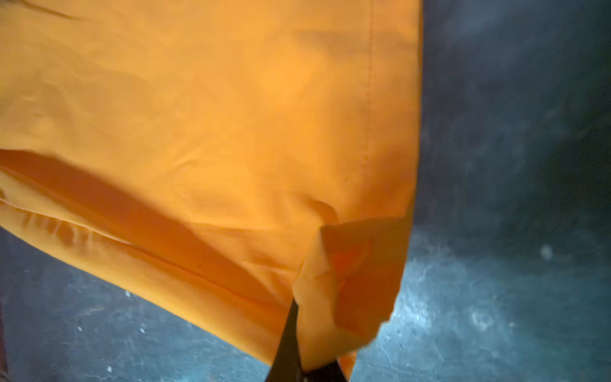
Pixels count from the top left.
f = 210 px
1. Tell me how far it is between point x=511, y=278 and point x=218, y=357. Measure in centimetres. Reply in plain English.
The estimated distance from point x=218, y=357 to point x=511, y=278 is 22.9 cm.
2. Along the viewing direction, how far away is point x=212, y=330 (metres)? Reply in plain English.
The estimated depth of point x=212, y=330 from the camera is 0.168 m.
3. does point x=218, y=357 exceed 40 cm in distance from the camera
no
